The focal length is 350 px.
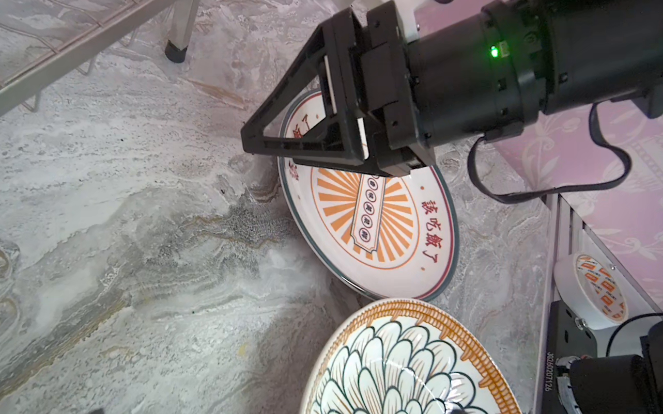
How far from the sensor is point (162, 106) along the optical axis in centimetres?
24.9

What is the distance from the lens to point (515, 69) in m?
0.179

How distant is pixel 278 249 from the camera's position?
25.9 centimetres

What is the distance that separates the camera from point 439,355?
0.286m

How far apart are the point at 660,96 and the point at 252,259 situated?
222 millimetres

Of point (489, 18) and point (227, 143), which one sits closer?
point (489, 18)

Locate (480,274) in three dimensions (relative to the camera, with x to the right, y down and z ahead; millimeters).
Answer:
(155, 69, 399)

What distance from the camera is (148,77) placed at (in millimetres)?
252

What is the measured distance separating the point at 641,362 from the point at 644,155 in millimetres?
308

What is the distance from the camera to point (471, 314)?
0.361 meters

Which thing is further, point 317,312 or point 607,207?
point 607,207

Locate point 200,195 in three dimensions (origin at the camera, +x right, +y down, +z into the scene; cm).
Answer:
(-9.4, -0.7, 23.7)

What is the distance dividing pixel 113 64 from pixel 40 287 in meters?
0.159

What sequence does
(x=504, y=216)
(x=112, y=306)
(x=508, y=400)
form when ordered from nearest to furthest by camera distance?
1. (x=112, y=306)
2. (x=508, y=400)
3. (x=504, y=216)

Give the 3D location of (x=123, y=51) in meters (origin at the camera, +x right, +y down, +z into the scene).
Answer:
(-0.158, -0.110, 0.249)

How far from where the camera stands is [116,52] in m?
0.245

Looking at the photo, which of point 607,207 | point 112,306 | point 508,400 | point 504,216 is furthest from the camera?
point 607,207

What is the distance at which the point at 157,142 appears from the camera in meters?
0.235

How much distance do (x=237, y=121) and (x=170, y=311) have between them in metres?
0.158

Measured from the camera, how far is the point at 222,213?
0.243 metres

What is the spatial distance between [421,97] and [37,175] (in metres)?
0.218

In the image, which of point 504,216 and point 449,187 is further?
point 504,216

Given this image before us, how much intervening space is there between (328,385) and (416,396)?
8.8cm
